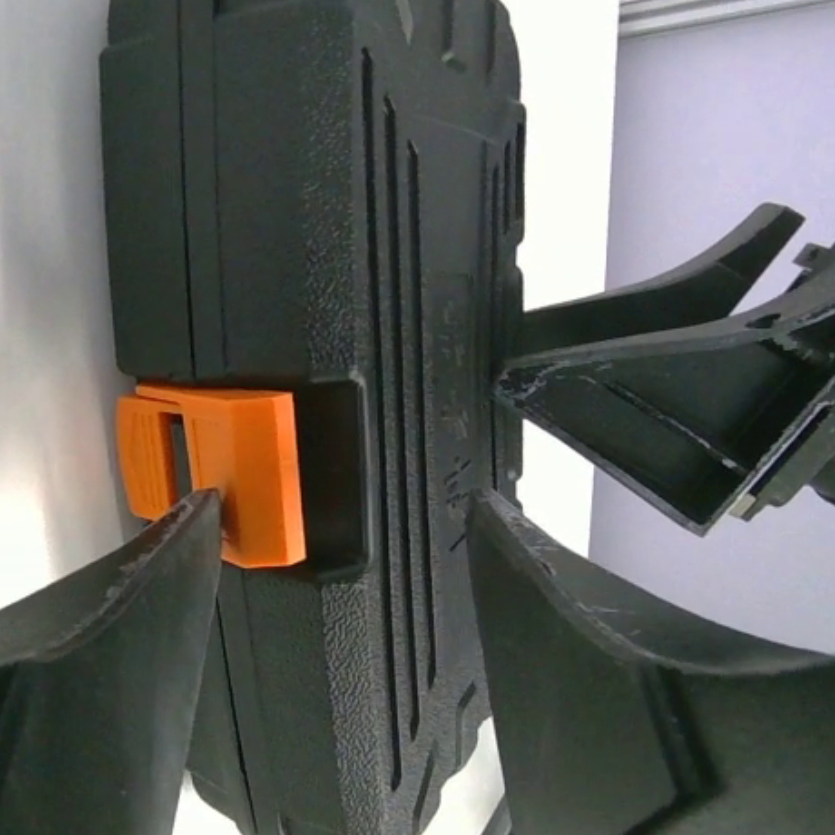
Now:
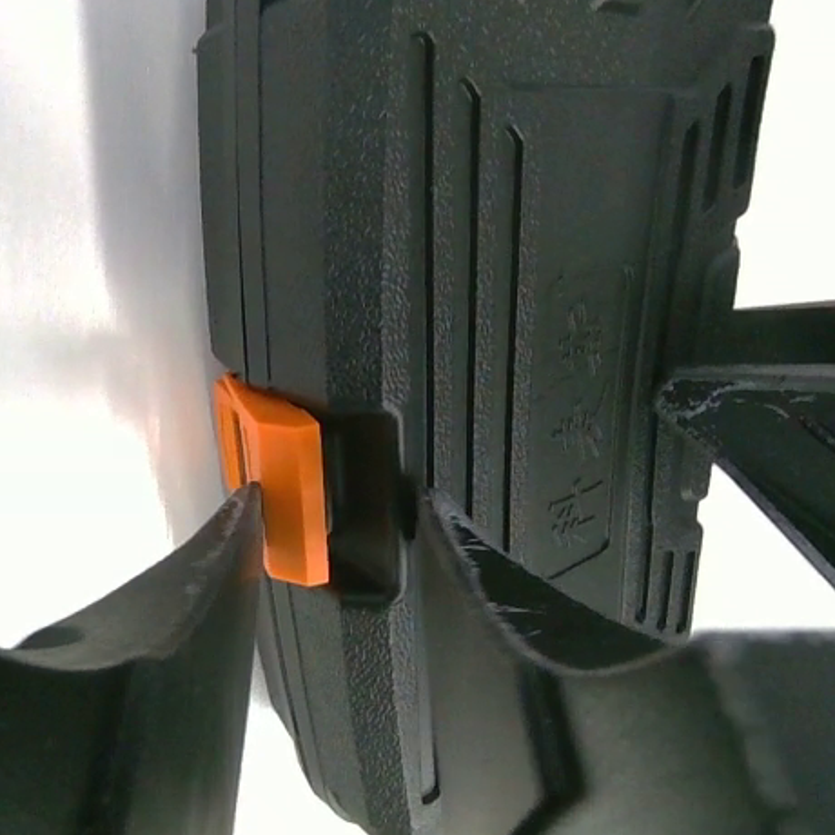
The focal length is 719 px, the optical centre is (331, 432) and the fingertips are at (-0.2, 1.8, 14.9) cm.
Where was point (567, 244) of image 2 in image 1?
[441, 248]
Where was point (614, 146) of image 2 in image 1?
[459, 172]
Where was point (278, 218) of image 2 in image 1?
[244, 203]
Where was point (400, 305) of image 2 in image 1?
[363, 278]
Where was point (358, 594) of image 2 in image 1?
[332, 570]
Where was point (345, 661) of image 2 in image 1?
[324, 645]
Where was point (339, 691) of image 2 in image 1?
[314, 683]
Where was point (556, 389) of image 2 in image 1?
[442, 374]
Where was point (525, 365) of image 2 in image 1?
[428, 348]
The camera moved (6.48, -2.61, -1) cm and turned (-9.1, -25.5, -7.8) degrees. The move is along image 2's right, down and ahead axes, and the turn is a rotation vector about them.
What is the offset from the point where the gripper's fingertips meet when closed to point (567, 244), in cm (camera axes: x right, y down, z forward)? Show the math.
Same point in image 1: (441, 248)
Lens distortion: small
Without the rotation = (441, 248) rotated by (9.1, 25.5, 7.8) degrees = (883, 111)
Parallax in x = 883 - 567 = 316 px
Pixels from centre = 883 - 331 = 552 px
Depth = (focal length * move right - pixels from centre * move ahead) / parallax = (719 * 6.48 - 552 * (-1)) / 316 = (4659.12 - (-552)) / 316 = 5211.12 / 316 = 16.5 cm
Right of the camera = (x - centre x) * depth / focal length = (567 - 331) * 16.5 / 719 = 5.4 cm
Down from the camera = (y - centre y) * depth / focal length = (244 - 432) * 16.5 / 719 = -4.3 cm
Offset = (right, down, depth) - fingertips = (5.4, -4.3, 16.5) - (-0.2, 1.8, 14.9) = (5.6, -6.1, 1.6) cm
Would closing now pinch that exact spot? no
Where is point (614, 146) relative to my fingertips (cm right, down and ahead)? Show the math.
Same point in image 1: (459, 172)
Lens distortion: small
Without the rotation = (459, 172) rotated by (9.1, 25.5, 7.8) degrees = (936, 4)
Parallax in x = 936 - 614 = 322 px
Pixels from centre = 936 - 331 = 605 px
Depth = (focal length * move right - pixels from centre * move ahead) / parallax = (719 * 6.48 - 605 * (-1)) / 322 = (4659.12 - (-605)) / 322 = 5264.12 / 322 = 16.3 cm
Right of the camera: about 6.6 cm
Down from the camera: about -6.6 cm
Offset = (right, down, depth) - fingertips = (6.6, -6.6, 16.3) - (-0.2, 1.8, 14.9) = (6.8, -8.4, 1.4) cm
Would closing now pinch that exact spot? no
